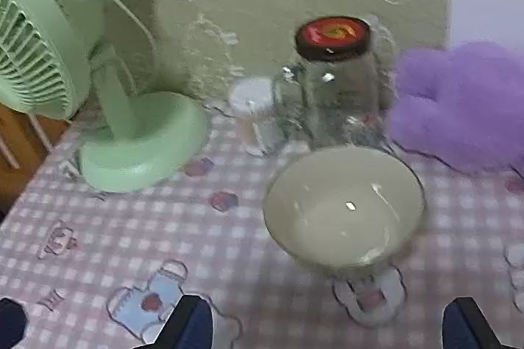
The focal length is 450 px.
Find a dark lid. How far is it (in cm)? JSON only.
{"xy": [331, 37], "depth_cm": 38.9}
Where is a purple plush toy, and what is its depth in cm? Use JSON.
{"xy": [478, 106], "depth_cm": 41.2}
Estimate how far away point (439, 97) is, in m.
0.442
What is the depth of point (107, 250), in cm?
42.2
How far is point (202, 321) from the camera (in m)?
0.109
